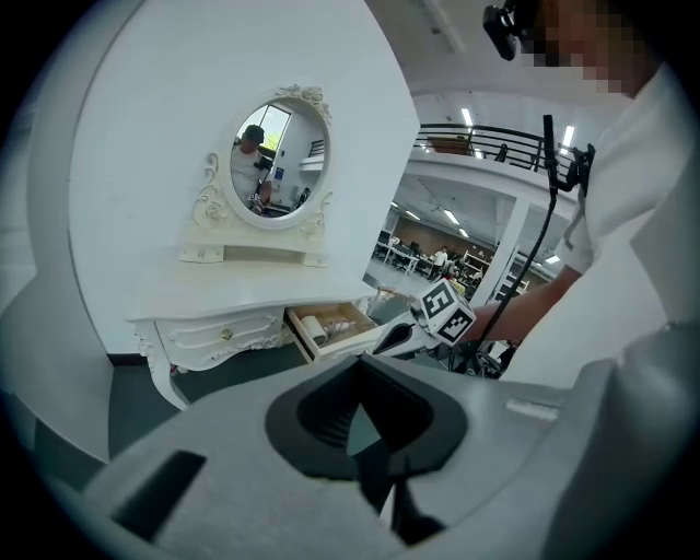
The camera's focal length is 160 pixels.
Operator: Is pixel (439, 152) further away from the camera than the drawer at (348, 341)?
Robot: yes
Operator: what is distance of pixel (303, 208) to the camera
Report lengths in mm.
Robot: 827 mm
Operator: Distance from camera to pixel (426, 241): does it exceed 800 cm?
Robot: no
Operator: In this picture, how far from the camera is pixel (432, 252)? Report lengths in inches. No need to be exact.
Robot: 212 in
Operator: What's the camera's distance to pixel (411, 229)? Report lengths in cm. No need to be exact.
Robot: 552 cm
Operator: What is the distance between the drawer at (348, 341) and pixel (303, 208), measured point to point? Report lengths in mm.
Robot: 707 mm
